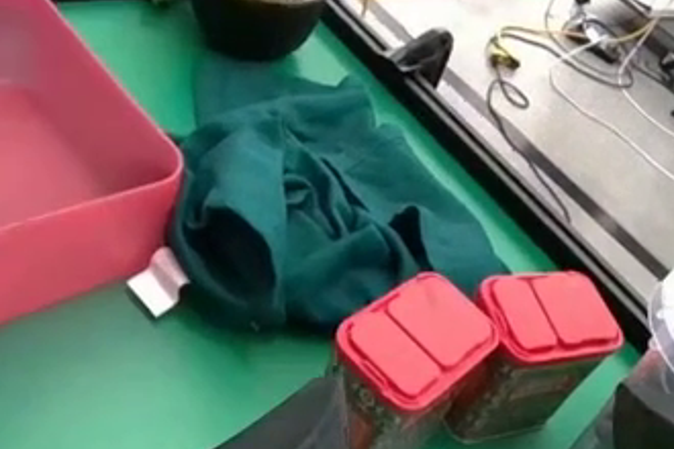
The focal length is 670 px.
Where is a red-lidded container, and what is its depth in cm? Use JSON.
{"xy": [546, 309], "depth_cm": 30.9}
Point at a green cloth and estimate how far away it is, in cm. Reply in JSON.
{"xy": [319, 215], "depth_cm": 36.7}
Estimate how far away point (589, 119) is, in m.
2.41
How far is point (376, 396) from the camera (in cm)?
25.9
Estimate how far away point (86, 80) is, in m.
0.35
